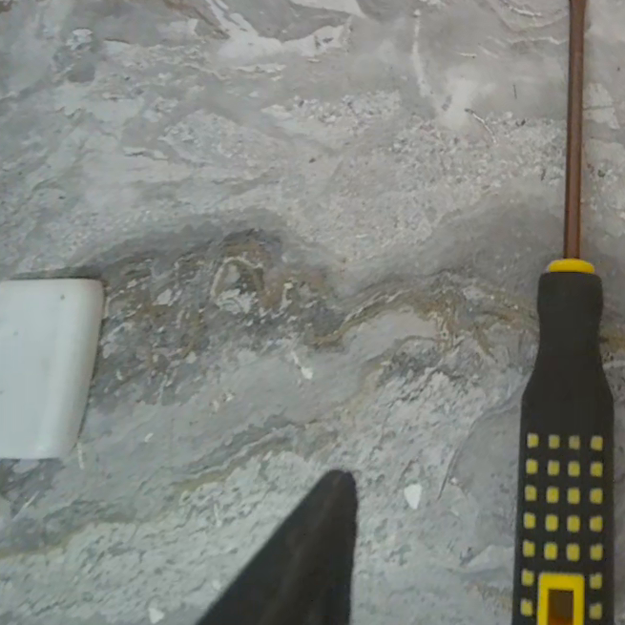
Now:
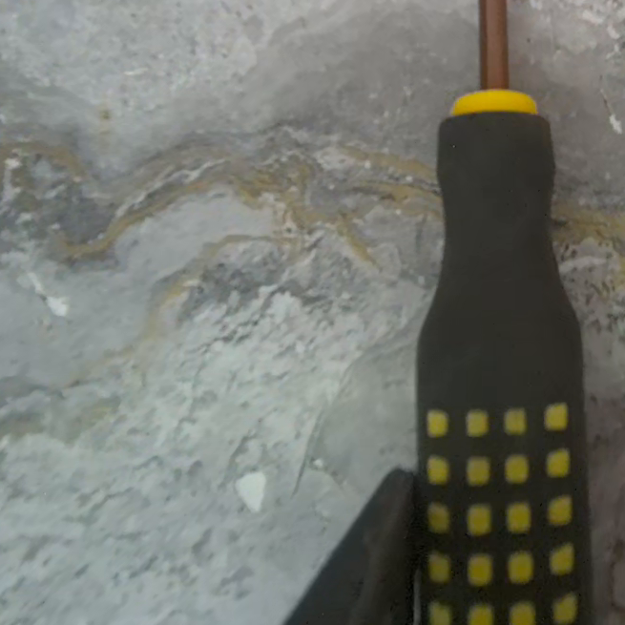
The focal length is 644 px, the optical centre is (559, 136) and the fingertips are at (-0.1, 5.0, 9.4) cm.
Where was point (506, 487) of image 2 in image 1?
[567, 478]
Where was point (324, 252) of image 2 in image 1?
[464, 349]
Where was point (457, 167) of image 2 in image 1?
[548, 301]
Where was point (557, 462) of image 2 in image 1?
[596, 468]
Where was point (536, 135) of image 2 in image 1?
[594, 284]
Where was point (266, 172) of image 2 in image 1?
[433, 298]
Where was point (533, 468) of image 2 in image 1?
[583, 469]
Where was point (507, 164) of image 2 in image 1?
[577, 300]
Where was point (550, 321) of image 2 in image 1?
[598, 394]
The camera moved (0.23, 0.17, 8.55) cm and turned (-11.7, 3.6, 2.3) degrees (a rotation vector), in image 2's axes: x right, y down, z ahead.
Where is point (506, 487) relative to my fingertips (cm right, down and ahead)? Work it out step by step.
Same point in image 1: (567, 478)
Lens distortion: small, but non-square pixels can throw off triangulation
Depth by eye ≈ 8.7 cm
Right of the camera ≈ -0.7 cm
Down from the camera ≈ 4.4 cm
Offset = (right, down, depth) - fingertips = (-0.7, 4.4, 8.7) - (-0.1, 5.0, 9.4) = (-0.6, -0.6, -0.7) cm
Would the fingertips close on that exact spot? yes
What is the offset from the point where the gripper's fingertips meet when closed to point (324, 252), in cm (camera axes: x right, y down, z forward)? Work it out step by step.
Same point in image 1: (464, 349)
Lens distortion: small
Corrected for the turn = (464, 349) rotated by (11.7, -3.6, -2.3) degrees = (433, 216)
Shift in x = 433 - 324 = 109 px
Pixels from centre = 433 - 559 = -126 px
Depth = (focal length × move right - pixels from centre × move ahead) / shift = (644 × 0.23 - (-126) × 8.55) / 109 = (148.12 - (-1077.3)) / 109 = 1225.42 / 109 = 11.2 cm
Right of the camera = (x - centre x) × depth / focal length = (324 - 559) × 11.2 / 644 = -4.1 cm
Down from the camera = (y - centre y) × depth / focal length = (252 - 136) × 11.2 / 644 = 2.0 cm
Offset = (right, down, depth) - fingertips = (-4.1, 2.0, 11.2) - (-0.1, 5.0, 9.4) = (-4.0, -3.0, 1.8) cm
Would the fingertips close on that exact spot? no
